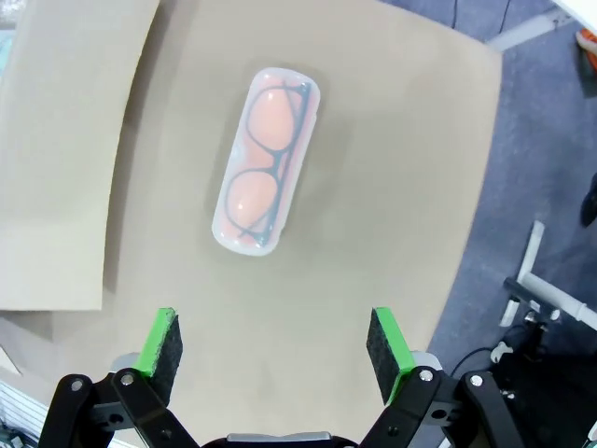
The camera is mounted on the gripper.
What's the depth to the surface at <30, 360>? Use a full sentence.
The distance from the camera to the surface at <30, 360> is 34.5 centimeters.
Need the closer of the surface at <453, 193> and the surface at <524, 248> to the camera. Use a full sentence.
Checking the surface at <453, 193> against the surface at <524, 248>, the one with less depth is the surface at <453, 193>.
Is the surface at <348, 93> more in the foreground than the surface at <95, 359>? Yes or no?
Yes
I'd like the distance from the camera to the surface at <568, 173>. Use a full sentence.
Relative to the camera, the surface at <568, 173> sits at a depth of 118.5 centimeters.
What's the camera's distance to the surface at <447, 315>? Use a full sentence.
From where the picture was taken, the surface at <447, 315> is about 131.6 centimeters away.
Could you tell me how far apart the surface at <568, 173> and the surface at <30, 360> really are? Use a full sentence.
The actual distance between the surface at <568, 173> and the surface at <30, 360> is close to 188.4 centimeters.
